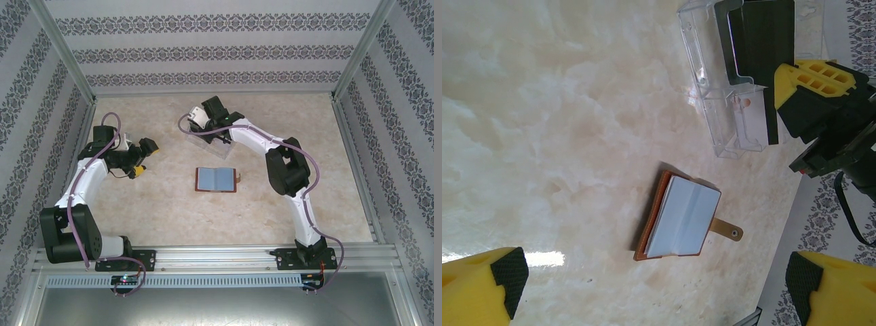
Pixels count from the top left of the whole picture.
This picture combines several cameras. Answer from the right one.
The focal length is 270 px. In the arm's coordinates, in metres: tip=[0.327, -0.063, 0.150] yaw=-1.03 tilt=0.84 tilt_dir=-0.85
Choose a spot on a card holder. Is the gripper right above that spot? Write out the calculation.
Card holder: pixel (683, 217)
Where the gripper would land: (508, 171)
Gap right in the picture: about 0.186 m
Gap up in the picture: about -0.106 m
Picture right, in the arm's axes = (cos(yaw), sin(yaw)) = (cos(-1.03), sin(-1.03)) = (0.515, -0.857)
Picture up, in the arm's axes = (-sin(yaw), cos(yaw)) = (0.857, 0.515)
Move = gap right * picture right + gap up * picture up = 0.186 * (0.515, -0.857) + (-0.106) * (0.857, 0.515) = (0.005, -0.214) m
Goal = tip + move = (0.327, -0.063) + (0.005, -0.214) = (0.332, -0.277) m
Length of the move = sqrt(0.005^2 + (-0.214)^2) = 0.214 m
Lined up (within 0.02 m)? 0.214 >= 0.02, so no
